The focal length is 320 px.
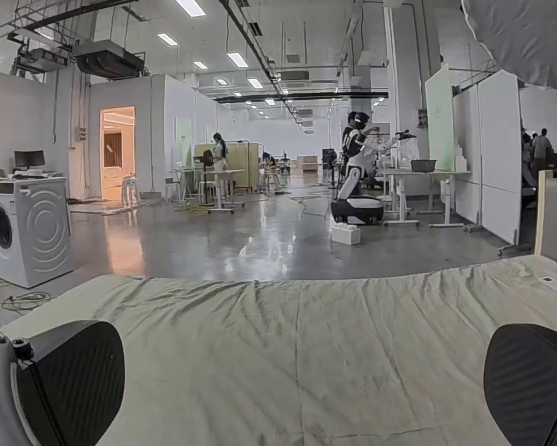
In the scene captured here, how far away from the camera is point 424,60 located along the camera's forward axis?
5349 mm

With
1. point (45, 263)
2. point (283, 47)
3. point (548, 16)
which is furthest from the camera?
point (283, 47)

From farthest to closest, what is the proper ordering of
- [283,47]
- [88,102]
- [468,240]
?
[283,47]
[88,102]
[468,240]

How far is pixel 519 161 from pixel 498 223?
2.580 ft

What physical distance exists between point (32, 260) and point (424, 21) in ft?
23.727

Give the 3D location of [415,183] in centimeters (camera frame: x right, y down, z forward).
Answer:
(251.7, -68.3, 552.7)

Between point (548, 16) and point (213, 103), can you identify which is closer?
point (548, 16)

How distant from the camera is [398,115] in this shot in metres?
5.621

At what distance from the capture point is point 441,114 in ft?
12.685

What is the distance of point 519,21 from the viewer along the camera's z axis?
35.49 inches

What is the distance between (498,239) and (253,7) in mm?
7562

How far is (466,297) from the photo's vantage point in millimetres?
939

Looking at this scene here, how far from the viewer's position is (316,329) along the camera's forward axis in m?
0.882

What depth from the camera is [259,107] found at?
7.540 metres

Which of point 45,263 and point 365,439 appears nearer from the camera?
point 365,439

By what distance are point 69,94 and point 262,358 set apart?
26.217 feet

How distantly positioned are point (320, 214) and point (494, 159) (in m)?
2.910

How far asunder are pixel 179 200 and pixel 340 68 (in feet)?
16.486

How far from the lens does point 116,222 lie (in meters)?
5.040

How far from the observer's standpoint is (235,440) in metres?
0.493

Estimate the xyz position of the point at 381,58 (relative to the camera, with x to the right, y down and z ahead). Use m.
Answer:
(2.452, -3.882, 6.699)

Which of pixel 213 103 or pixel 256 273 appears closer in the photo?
pixel 256 273

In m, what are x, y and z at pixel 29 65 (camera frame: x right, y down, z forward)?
(-5.857, -3.243, 5.379)
